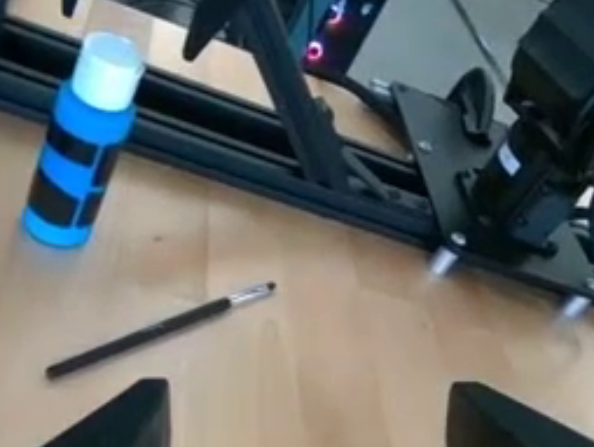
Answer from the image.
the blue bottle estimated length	10.0 cm
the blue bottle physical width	3.1 cm
